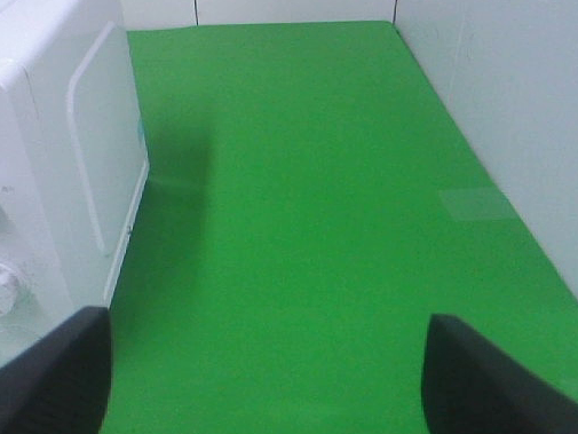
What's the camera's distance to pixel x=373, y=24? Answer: ~104 centimetres
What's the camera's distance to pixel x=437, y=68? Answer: ~82 centimetres
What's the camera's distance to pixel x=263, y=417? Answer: ~42 centimetres
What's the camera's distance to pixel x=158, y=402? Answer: ~43 centimetres
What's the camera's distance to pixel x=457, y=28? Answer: ~75 centimetres
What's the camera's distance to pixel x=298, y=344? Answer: ~47 centimetres
